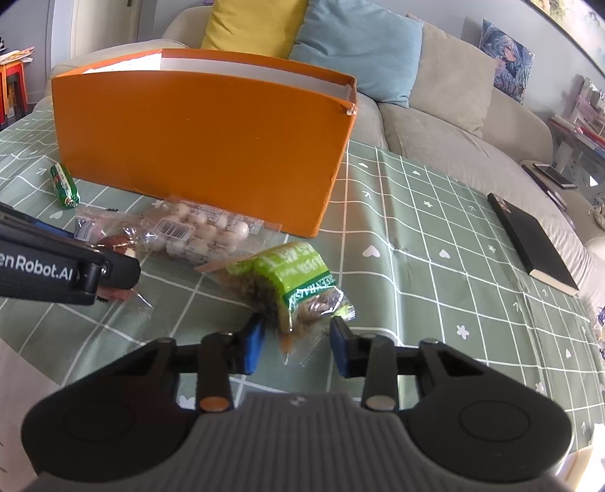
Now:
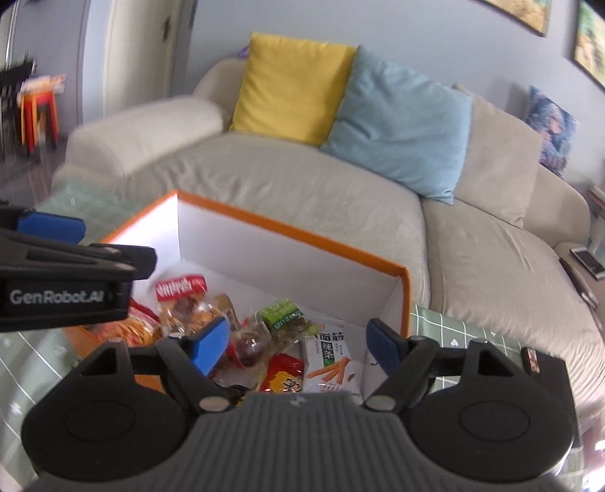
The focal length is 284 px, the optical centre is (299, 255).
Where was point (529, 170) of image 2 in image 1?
[483, 84]
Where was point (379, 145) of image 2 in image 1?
[336, 58]
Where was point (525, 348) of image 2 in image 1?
[491, 195]
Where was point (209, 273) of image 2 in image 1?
hidden
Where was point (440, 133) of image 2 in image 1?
[392, 48]
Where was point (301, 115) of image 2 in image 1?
[263, 41]
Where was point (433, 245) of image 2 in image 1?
[390, 125]
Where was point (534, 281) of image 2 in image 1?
[495, 164]
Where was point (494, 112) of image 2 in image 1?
[445, 36]
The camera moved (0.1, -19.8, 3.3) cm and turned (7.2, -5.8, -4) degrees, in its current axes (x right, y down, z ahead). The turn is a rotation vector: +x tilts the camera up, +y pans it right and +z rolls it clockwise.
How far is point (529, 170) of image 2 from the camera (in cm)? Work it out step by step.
In image 1: (483, 84)
Lens distortion: too large to triangulate
Depth by eye ≈ 74.7 cm
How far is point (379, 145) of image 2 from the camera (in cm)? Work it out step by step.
In image 1: (336, 58)
Lens distortion: too large to triangulate
Depth by eye ≈ 77.6 cm
